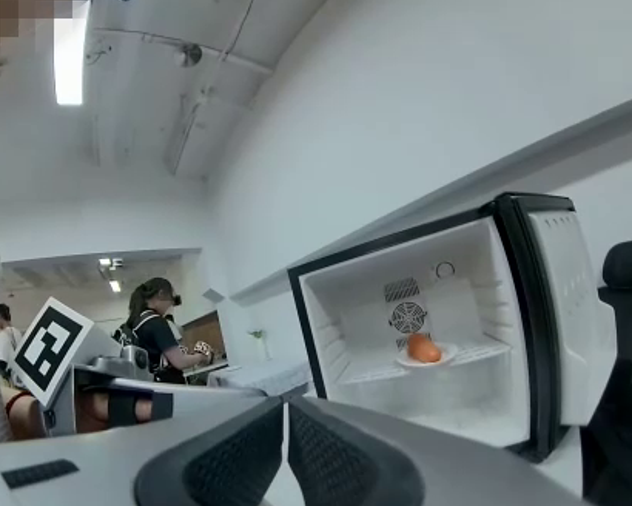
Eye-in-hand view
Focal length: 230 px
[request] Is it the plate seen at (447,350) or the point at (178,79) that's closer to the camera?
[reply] plate seen at (447,350)
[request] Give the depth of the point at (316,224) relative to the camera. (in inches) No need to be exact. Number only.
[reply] 58
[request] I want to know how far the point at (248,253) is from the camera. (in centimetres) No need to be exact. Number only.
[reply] 209
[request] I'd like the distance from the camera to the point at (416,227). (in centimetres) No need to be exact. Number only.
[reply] 41
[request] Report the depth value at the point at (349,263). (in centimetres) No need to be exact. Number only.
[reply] 44
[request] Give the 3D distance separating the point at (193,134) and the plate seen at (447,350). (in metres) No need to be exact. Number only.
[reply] 2.72
